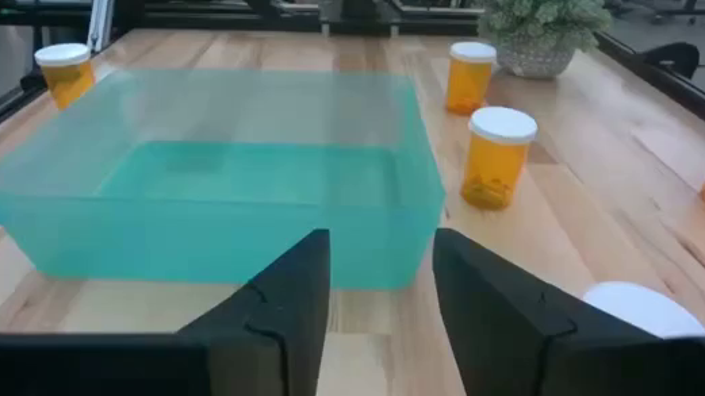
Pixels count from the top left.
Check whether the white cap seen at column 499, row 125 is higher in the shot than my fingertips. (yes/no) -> Yes.
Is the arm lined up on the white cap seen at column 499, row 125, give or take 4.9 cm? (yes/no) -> No.
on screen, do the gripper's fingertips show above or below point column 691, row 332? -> Above.
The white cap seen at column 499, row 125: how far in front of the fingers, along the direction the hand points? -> 20.0 cm.
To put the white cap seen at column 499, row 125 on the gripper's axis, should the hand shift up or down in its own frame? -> Down.
